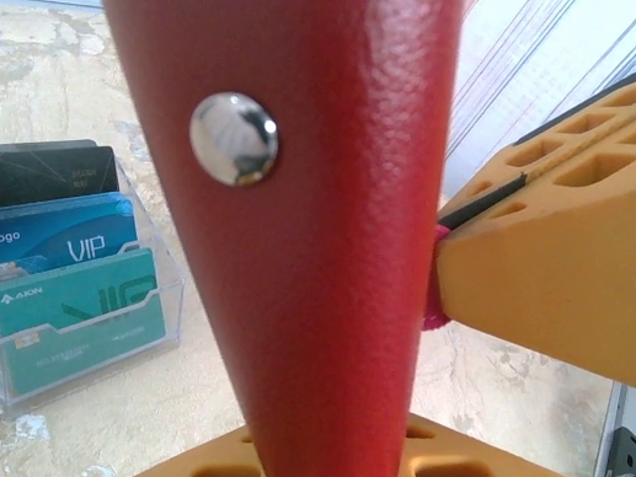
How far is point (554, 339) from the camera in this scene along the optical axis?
76 millimetres

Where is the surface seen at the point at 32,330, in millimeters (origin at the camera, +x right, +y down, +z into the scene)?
(-143, 46, 241)

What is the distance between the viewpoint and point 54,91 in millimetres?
431

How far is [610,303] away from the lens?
0.069 m

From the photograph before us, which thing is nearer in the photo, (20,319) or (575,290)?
(575,290)

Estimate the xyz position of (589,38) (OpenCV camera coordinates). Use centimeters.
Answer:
(34.0, -25.0, 59.3)

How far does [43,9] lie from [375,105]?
607mm

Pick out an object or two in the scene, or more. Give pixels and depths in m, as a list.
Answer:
- metal snap stud (235,138): 0.034 m

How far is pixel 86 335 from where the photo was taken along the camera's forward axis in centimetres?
26.1

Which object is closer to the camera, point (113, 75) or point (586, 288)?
point (586, 288)

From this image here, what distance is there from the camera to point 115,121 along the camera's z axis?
44.3cm

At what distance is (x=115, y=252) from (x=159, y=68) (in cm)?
27.8

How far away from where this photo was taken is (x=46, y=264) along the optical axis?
26.1cm

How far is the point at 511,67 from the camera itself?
0.653 meters

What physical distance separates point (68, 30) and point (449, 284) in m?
0.555

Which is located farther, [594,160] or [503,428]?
[503,428]

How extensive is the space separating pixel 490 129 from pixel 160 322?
0.562 m

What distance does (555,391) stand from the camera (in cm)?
47.9
